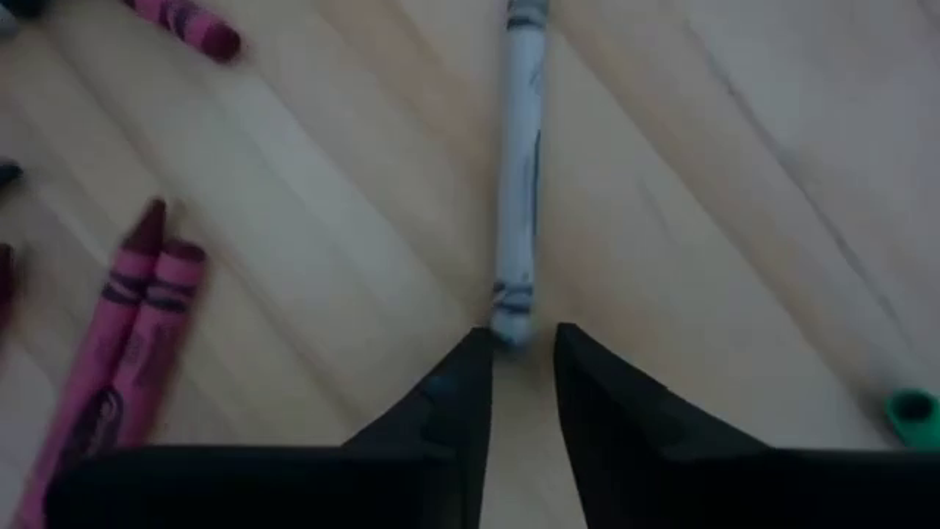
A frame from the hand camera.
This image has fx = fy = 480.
Reading the photo right to left like a line of Arabic text, do you come to the magenta crayon at (x=149, y=359) before or after the photo's centre? Answer: after
Knock the magenta crayon at (x=149, y=359) into the grey-white crayon at (x=514, y=288): which way does the grey-white crayon at (x=514, y=288) go on camera, right or left? Answer: right
